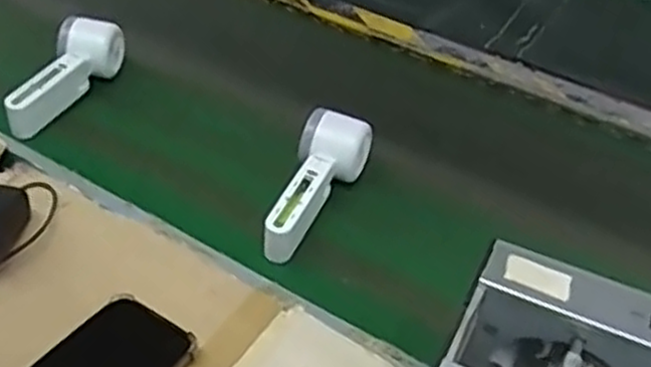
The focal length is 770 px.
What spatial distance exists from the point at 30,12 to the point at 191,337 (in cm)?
94.3

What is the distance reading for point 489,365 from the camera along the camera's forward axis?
18.50 inches

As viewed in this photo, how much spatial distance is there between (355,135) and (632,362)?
13.79 inches

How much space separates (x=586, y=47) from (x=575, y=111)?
154 mm

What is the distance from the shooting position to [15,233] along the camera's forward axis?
628 mm

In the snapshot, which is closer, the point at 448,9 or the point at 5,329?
the point at 5,329

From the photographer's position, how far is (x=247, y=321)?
0.576 metres

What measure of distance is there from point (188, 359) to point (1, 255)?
0.184 m

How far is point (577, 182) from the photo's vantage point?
877 millimetres

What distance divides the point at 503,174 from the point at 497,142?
38 millimetres

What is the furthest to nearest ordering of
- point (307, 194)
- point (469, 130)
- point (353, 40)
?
point (353, 40), point (469, 130), point (307, 194)

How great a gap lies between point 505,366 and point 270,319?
0.185m

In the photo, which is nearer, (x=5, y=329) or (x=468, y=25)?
(x=5, y=329)

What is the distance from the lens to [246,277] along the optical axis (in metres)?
0.618

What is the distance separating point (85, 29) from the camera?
0.831 metres

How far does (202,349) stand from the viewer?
0.558 m

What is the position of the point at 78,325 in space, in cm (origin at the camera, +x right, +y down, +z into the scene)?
(-17.9, 10.3, 56.0)

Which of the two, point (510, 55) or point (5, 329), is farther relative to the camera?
point (510, 55)

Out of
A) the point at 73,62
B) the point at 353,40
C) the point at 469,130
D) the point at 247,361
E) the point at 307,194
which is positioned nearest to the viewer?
the point at 247,361

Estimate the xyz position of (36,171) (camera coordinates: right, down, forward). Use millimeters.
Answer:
(-263, -11, 702)

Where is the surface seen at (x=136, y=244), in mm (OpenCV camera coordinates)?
(-152, 49, 621)

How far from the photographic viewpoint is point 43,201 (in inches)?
26.65

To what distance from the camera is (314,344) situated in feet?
1.841
